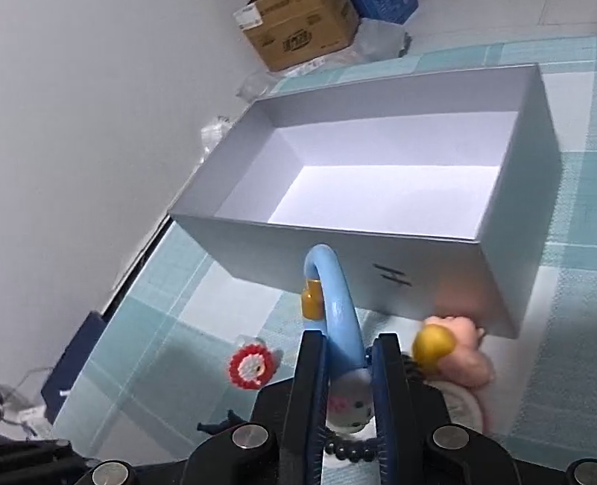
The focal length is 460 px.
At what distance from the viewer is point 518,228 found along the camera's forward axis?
0.148 metres

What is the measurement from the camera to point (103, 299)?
1102 millimetres

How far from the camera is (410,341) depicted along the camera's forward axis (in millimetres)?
192

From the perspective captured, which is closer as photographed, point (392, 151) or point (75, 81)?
point (392, 151)

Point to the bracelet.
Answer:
(350, 450)

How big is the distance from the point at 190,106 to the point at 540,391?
1.188 m

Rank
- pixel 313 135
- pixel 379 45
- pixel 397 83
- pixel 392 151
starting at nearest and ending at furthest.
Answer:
pixel 397 83 → pixel 392 151 → pixel 313 135 → pixel 379 45

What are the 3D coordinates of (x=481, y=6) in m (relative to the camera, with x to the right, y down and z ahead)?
(0.534, -0.711, 1.166)

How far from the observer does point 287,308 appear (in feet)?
0.804

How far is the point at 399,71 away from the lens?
0.340 meters

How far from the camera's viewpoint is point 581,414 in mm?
130

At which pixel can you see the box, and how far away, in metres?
(377,188), 0.262 metres

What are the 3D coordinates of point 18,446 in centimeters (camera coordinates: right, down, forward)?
(-14.6, 10.4, 18.6)

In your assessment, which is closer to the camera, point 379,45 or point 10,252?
point 10,252

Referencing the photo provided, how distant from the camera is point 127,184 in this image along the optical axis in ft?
3.634

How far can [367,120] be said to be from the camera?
0.249 metres

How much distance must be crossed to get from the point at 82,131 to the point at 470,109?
3.349 ft

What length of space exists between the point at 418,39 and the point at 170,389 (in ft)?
4.104

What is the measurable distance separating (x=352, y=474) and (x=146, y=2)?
1.198 m
